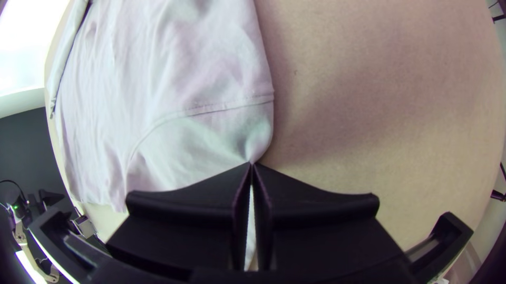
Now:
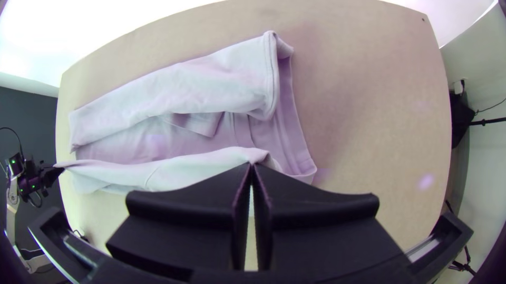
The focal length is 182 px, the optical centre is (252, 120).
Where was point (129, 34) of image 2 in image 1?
out of view
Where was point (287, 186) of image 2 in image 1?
on the gripper
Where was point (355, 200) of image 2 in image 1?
on the gripper
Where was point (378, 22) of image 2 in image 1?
out of view
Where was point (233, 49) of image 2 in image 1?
out of view
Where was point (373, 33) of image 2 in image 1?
out of view
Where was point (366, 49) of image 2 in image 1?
out of view
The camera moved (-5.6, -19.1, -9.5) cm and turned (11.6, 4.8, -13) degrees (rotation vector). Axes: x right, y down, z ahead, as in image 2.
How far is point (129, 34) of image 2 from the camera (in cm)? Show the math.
Same point in image 1: out of view, so can't triangulate
Depth ~ 30.4 cm
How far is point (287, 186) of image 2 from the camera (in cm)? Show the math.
Same point in image 1: it moves with the camera, so can't triangulate
Depth ~ 6.3 cm
